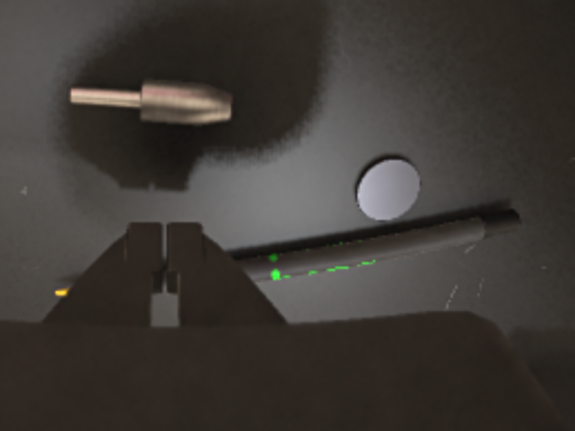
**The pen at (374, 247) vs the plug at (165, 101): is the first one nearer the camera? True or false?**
False.

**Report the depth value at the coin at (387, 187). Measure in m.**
Looking through the camera, the coin at (387, 187) is about 0.141 m away.

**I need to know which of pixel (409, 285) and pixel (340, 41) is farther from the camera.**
In terms of distance to the camera, between pixel (409, 285) and pixel (340, 41) the larger belongs to pixel (409, 285).

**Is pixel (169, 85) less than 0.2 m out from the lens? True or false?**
True.

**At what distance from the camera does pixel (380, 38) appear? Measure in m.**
Seen from the camera, pixel (380, 38) lies at a depth of 0.120 m.

